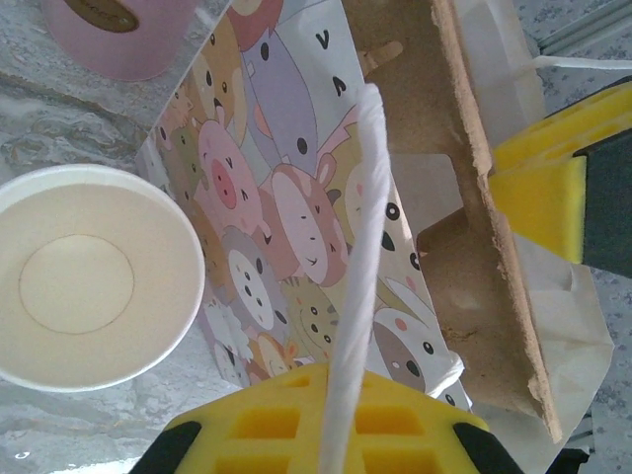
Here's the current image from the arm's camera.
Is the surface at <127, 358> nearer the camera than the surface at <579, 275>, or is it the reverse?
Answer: The surface at <127, 358>.
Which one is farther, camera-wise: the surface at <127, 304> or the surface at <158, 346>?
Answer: The surface at <127, 304>.
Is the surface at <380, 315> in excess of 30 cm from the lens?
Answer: No.
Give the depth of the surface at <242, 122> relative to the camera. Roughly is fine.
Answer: 16 cm.
